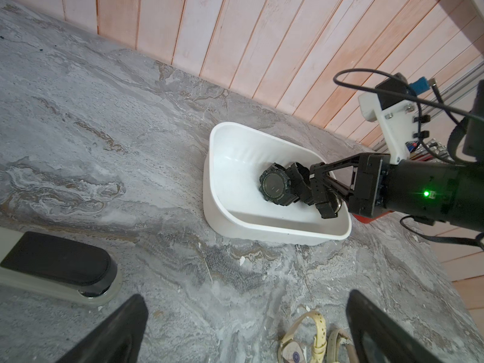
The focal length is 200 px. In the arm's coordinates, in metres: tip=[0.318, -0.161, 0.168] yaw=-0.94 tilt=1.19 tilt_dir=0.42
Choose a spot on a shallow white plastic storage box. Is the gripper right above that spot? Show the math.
Shallow white plastic storage box: pixel (244, 150)
Where the gripper would land: (175, 330)
Offset right in the image ~ 0.057 m
Offset up in the image ~ 0.239 m
Image right, in the arm's axes = (cos(yaw), sin(yaw)) = (cos(-0.94), sin(-0.94)) = (0.590, -0.808)
Image up, in the arm's axes = (-sin(yaw), cos(yaw)) = (0.808, 0.590)
Move = offset right * image right + offset up * image up = 0.057 * (0.590, -0.808) + 0.239 * (0.808, 0.590) = (0.227, 0.095) m
New position = tip + move = (0.318, -0.161) + (0.227, 0.095) = (0.545, -0.066) m
Distance to move = sqrt(0.227**2 + 0.095**2) = 0.246 m
Lined up (within 0.02 m)? 0.246 >= 0.02, so no
